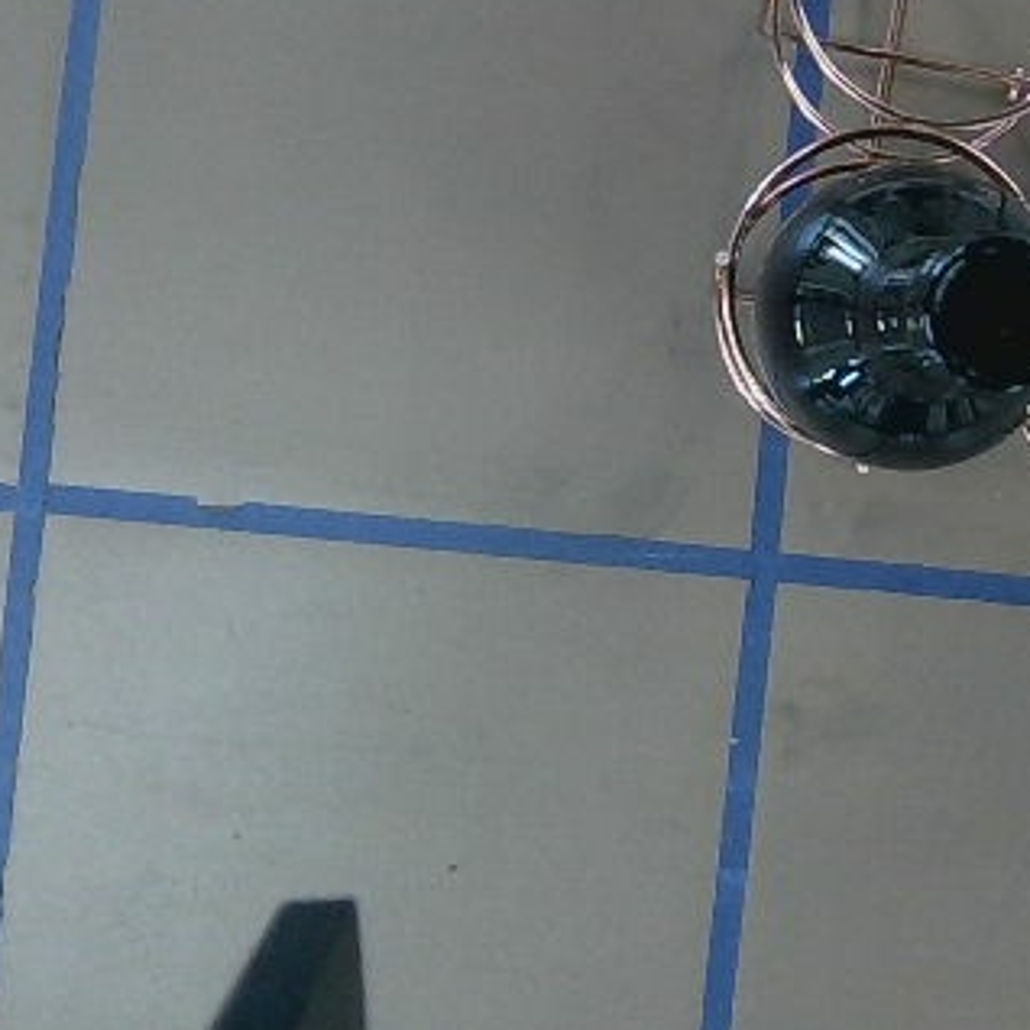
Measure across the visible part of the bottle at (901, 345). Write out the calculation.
Real size ≈ 6.6 cm
Edge pixels: (861, 457), (962, 180)
Size in the image = √((962 - 861)² + (457 - 180)²) = 295 px
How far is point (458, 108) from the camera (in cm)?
50.0
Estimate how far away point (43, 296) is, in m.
0.499
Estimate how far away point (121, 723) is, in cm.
49.7
